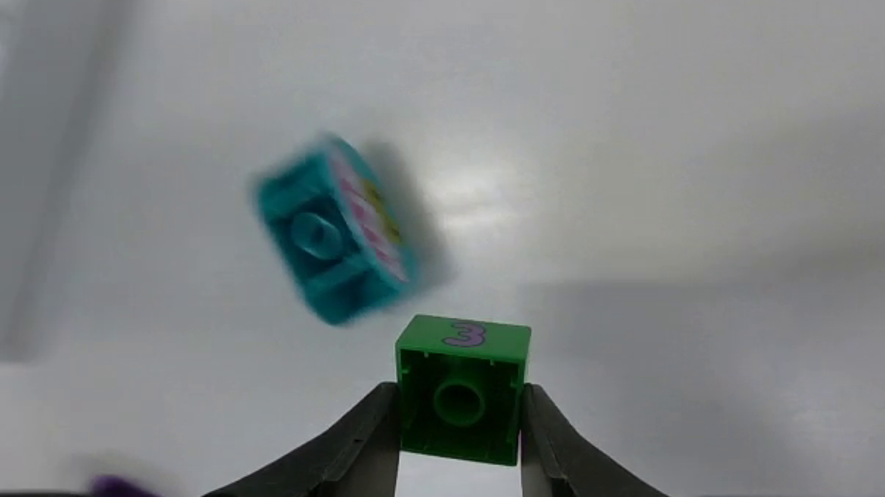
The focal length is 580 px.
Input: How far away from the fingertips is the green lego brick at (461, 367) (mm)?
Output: My estimate: 9mm.
